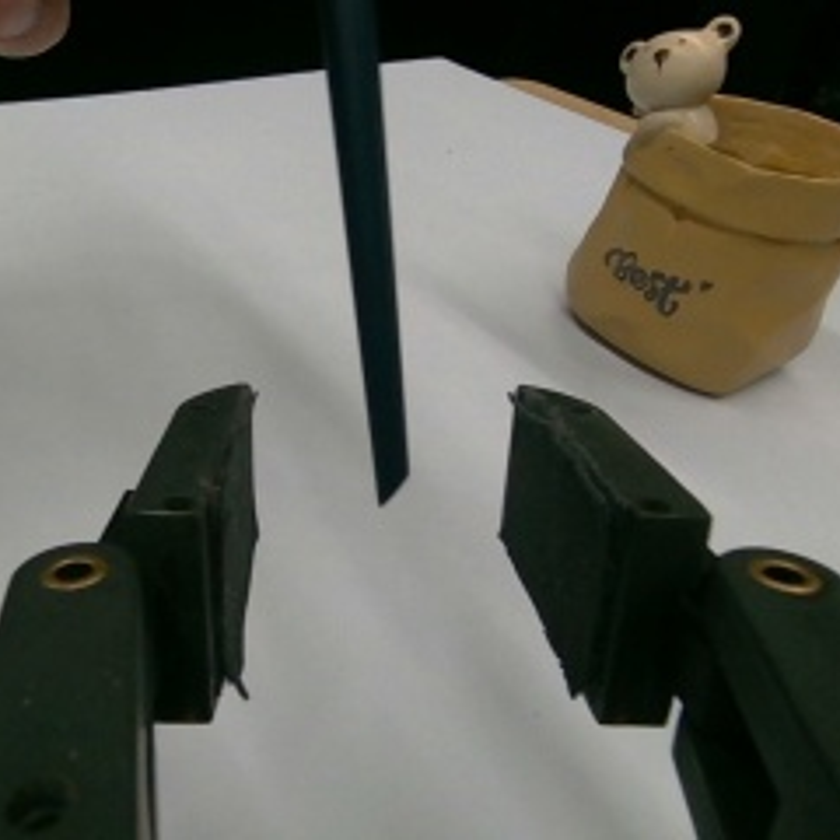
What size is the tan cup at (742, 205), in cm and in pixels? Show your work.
True size ~ 10.1 cm
Edges: (658, 369), (792, 108)
Size in the image = sqrt((792 - 658)**2 + (369 - 108)**2) = 293 px
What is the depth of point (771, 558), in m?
0.072
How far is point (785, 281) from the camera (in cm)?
23.1
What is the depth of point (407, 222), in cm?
35.2
